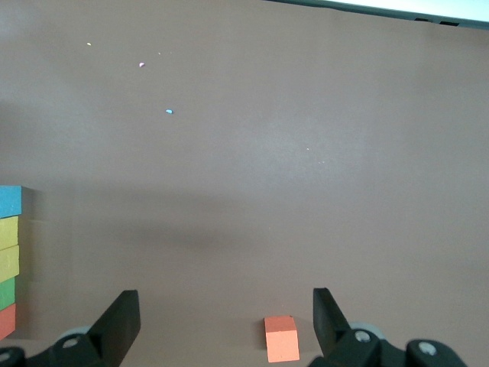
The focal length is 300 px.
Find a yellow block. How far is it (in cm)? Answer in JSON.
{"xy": [9, 225], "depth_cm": 58.6}
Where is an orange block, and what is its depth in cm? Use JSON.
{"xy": [283, 343], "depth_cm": 56.4}
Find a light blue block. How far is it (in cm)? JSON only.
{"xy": [11, 194], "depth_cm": 57.7}
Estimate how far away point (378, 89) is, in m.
0.590
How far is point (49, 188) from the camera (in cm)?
60.1
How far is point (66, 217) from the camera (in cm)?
60.5
